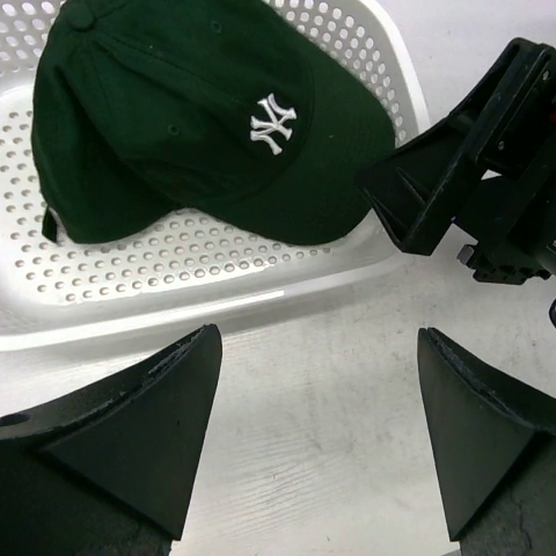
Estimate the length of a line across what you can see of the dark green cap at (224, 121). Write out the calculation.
True size ≈ 23.2 cm
Edges: (34, 120), (391, 122)
Size in the image = √((391 - 34)² + (122 - 120)²) = 357 px
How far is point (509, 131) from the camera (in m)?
0.185
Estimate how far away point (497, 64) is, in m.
0.183
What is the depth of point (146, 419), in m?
0.092
